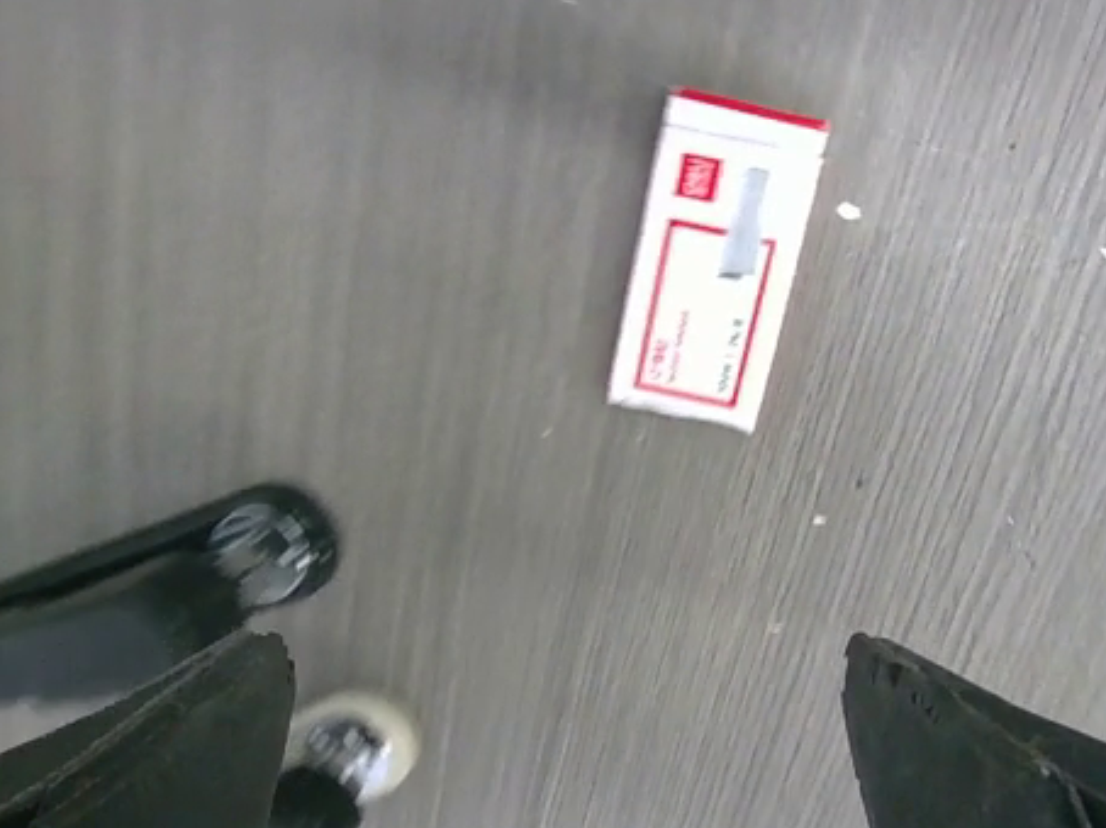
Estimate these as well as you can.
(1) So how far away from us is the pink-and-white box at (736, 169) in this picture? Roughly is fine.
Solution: 0.23 m
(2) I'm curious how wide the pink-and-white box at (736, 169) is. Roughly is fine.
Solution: 0.04 m
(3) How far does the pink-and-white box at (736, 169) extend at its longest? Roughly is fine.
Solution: 0.08 m
